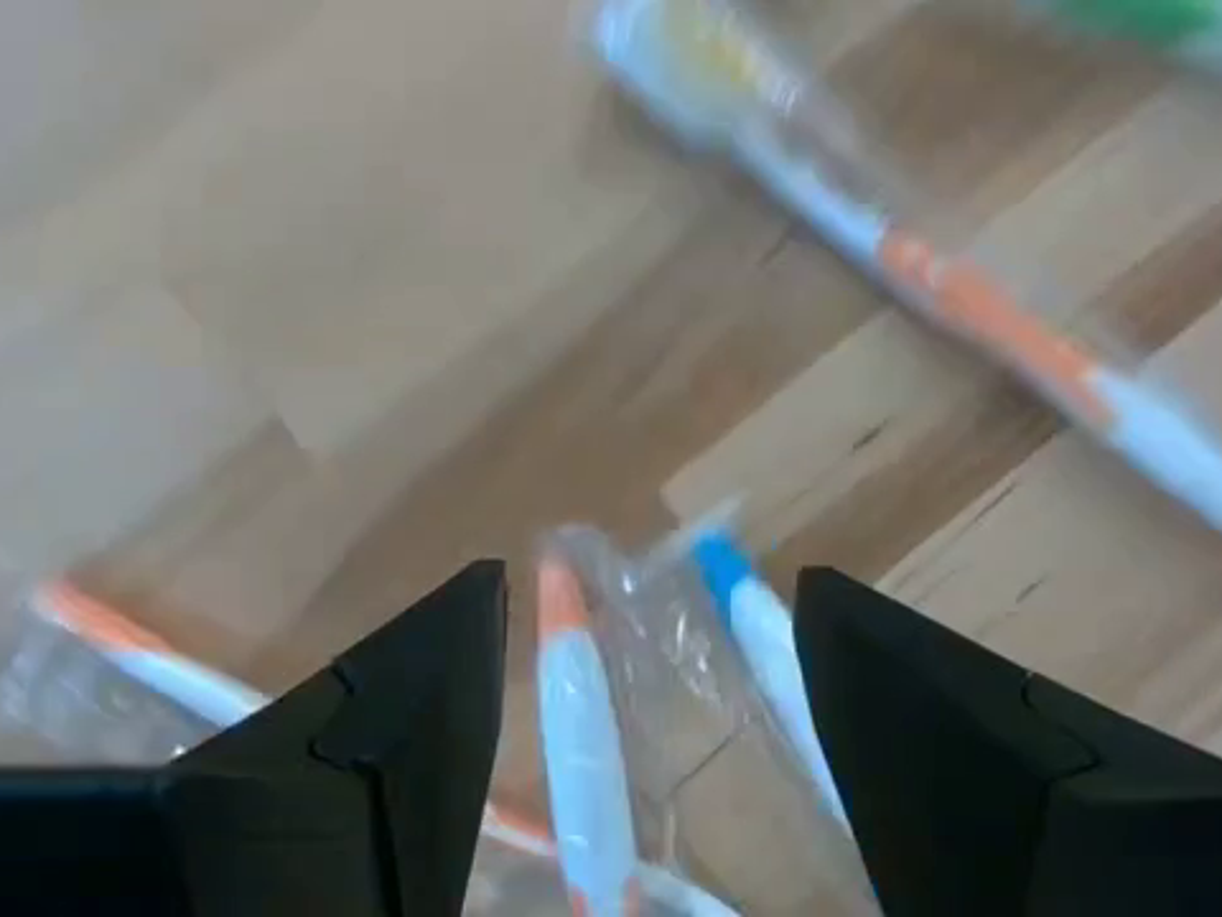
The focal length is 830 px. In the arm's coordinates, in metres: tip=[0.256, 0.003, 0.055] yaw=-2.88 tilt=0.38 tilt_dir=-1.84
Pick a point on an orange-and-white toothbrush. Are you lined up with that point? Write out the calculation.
Orange-and-white toothbrush: pixel (716, 80)
Spot straight below the gripper: (576, 558)
Offset right in the picture ~ 0.025 m
Offset up in the picture ~ 0.090 m
Picture right, in the arm's axes = (cos(yaw), sin(yaw)) = (cos(-2.88), sin(-2.88)) = (-0.966, -0.259)
Picture up, in the arm's axes = (-sin(yaw), cos(yaw)) = (0.259, -0.966)
Move = offset right * picture right + offset up * picture up = 0.025 * (-0.966, -0.259) + 0.090 * (0.259, -0.966) = (-0.001, -0.093) m
New position = tip + move = (0.256, 0.003) + (-0.001, -0.093) = (0.255, -0.090) m
Length of the move = sqrt((-0.001)**2 + (-0.093)**2) = 0.093 m
Lined up (within 0.02 m)? 0.093 >= 0.02, so no
